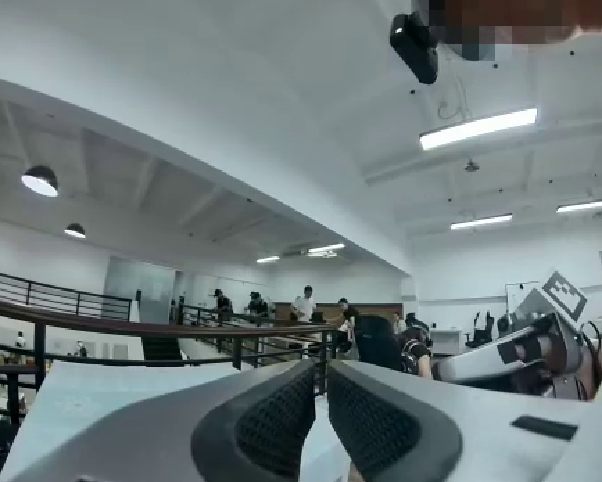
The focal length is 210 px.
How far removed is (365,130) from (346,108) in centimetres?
46.7

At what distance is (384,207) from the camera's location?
4.140 metres

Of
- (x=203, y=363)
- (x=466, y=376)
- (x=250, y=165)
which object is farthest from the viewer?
(x=250, y=165)

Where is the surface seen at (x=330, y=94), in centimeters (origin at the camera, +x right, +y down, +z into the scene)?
(34.4, -187.6, 238.7)

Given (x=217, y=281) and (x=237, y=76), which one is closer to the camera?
(x=237, y=76)

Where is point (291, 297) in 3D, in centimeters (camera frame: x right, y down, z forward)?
(-28.8, 169.2, 617.8)

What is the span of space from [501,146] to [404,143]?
1488 millimetres

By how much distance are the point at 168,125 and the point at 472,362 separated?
190.5 cm

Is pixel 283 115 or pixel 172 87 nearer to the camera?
pixel 172 87

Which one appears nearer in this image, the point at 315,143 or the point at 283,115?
the point at 283,115

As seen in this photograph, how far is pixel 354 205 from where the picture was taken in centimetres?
317.4

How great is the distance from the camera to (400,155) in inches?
122.65

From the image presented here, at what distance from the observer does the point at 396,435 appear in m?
0.050

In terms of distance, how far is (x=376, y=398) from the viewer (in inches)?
2.51

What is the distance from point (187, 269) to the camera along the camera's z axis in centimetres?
618.9

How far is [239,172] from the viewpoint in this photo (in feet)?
5.710

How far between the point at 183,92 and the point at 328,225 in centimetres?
200.0

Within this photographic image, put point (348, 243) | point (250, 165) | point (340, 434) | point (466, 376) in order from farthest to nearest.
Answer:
point (348, 243), point (250, 165), point (466, 376), point (340, 434)

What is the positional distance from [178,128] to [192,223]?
17.546 feet

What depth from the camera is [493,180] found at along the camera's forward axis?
9.820 ft

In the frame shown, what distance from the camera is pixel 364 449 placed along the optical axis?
2.37 inches

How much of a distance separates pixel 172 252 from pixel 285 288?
362.7 cm

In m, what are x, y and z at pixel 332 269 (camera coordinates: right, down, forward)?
(0.899, 0.824, 5.976)
